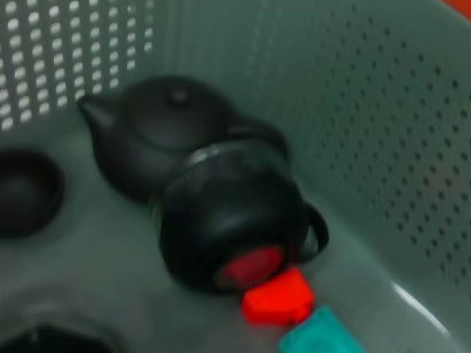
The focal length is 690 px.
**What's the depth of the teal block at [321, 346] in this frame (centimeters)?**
about 35.5 centimeters

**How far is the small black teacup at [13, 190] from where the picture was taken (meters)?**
about 0.361 meters

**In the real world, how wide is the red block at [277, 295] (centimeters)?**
about 3.6 centimeters

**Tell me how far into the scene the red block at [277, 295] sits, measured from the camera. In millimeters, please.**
about 360 millimeters

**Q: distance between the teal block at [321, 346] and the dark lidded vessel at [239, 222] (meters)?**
about 0.088 meters

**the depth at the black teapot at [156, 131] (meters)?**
about 0.361 meters

